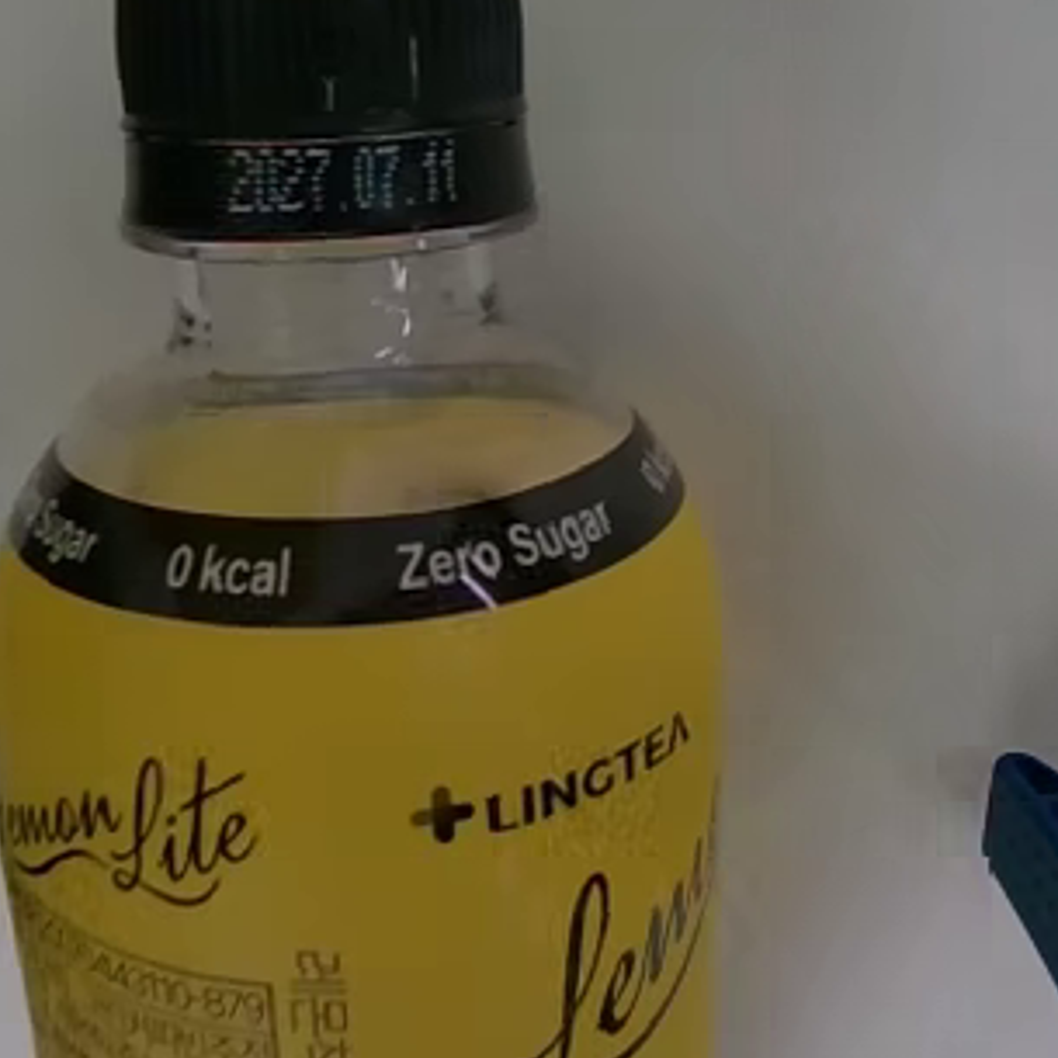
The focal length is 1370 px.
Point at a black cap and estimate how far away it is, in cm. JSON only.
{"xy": [241, 78], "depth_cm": 9.3}
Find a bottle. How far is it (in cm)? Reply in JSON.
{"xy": [355, 740], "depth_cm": 8.9}
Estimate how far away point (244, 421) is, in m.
0.098
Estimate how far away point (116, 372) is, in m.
0.155
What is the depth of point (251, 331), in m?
0.100
